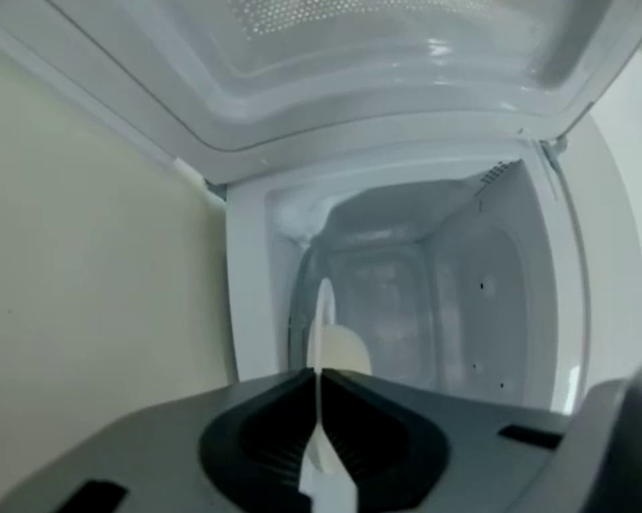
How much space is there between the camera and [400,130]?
0.294 ft

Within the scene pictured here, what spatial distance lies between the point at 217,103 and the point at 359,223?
0.23 meters

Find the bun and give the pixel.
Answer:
(350, 354)

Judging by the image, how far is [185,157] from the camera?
9.0 centimetres

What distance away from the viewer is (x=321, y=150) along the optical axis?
101mm

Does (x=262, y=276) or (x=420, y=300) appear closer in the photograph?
(x=262, y=276)

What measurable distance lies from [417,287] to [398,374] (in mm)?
158

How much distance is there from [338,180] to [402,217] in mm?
175

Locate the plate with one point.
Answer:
(322, 322)

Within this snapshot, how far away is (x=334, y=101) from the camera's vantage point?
0.245 ft

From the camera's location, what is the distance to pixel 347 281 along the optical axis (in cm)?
34.4

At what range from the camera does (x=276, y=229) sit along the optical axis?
0.451 ft

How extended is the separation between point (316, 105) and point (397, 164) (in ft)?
0.18

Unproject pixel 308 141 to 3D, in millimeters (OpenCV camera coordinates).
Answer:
(-6, -58, 94)

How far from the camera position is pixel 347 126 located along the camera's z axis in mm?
87

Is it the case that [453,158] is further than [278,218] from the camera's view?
No

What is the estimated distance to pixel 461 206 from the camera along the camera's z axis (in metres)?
0.18

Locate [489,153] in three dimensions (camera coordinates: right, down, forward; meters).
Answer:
(0.103, -0.065, 0.096)
